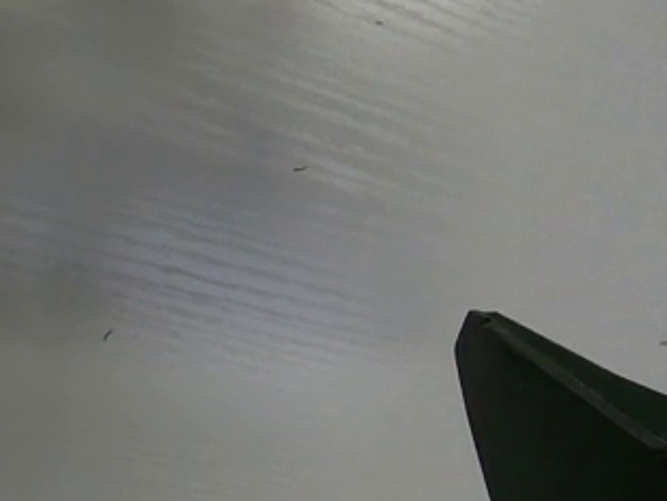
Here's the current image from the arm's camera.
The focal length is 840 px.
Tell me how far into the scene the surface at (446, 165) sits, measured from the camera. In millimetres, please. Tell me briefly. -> Relative to the camera, the surface at (446, 165) sits at a depth of 217 millimetres.
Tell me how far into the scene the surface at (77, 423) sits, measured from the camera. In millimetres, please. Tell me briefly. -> Relative to the camera, the surface at (77, 423) sits at a depth of 227 millimetres.
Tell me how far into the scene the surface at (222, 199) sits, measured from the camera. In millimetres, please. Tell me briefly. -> Relative to the camera, the surface at (222, 199) sits at a depth of 208 millimetres.
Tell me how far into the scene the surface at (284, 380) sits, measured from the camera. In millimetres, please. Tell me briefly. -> Relative to the camera, the surface at (284, 380) sits at a depth of 235 millimetres.
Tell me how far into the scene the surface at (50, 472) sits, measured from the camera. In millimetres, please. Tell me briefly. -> Relative to the camera, the surface at (50, 472) sits at a depth of 231 millimetres.
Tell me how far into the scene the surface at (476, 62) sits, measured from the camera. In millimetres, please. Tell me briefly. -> Relative to the camera, the surface at (476, 62) sits at a depth of 207 millimetres.
